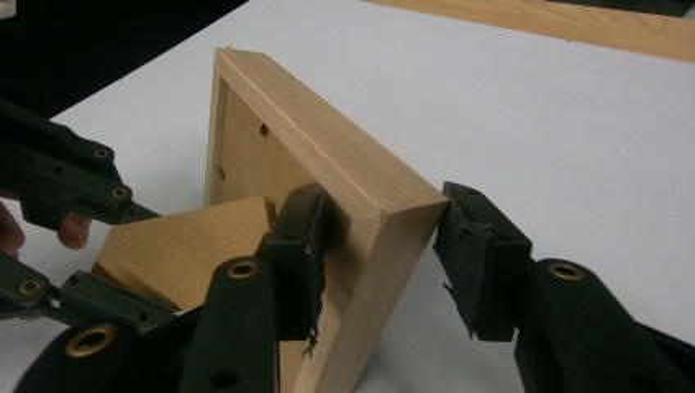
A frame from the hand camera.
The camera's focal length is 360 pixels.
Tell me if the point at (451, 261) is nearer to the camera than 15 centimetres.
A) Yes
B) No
A) Yes
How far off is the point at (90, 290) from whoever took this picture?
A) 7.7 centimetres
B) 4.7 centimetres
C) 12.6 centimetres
C) 12.6 centimetres
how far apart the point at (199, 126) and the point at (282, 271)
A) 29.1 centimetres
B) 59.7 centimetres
A) 29.1 centimetres
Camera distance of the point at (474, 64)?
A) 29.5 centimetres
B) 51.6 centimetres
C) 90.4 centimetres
A) 29.5 centimetres
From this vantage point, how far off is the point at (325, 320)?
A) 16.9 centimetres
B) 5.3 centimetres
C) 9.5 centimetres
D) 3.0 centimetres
C) 9.5 centimetres
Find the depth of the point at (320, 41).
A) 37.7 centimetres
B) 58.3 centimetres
A) 37.7 centimetres
